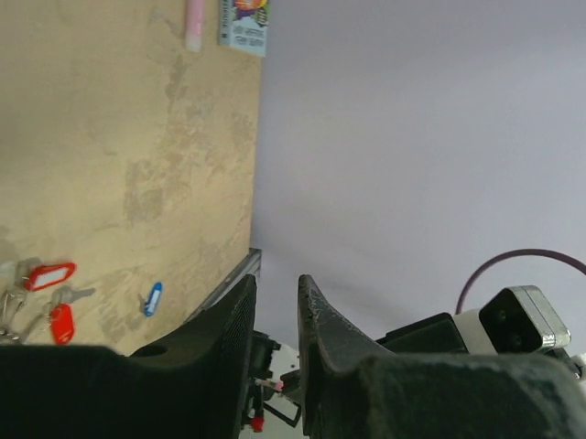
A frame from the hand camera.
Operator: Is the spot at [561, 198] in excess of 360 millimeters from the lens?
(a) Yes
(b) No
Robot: (a) Yes
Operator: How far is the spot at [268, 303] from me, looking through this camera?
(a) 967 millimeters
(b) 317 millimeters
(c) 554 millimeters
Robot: (a) 967 millimeters
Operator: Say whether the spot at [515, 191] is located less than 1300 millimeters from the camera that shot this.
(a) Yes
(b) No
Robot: (a) Yes
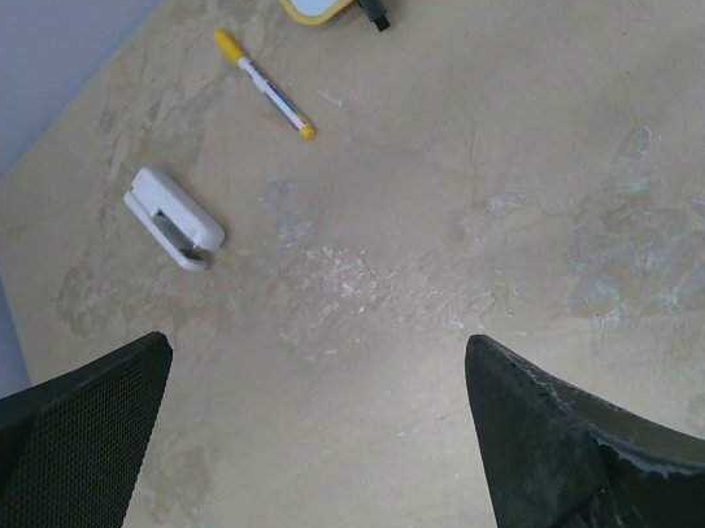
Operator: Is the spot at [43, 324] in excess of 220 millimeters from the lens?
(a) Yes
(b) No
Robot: (a) Yes
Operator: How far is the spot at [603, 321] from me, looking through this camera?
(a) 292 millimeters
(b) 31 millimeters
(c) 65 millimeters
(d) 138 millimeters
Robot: (a) 292 millimeters
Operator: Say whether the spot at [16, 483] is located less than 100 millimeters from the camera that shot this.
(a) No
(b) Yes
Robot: (b) Yes
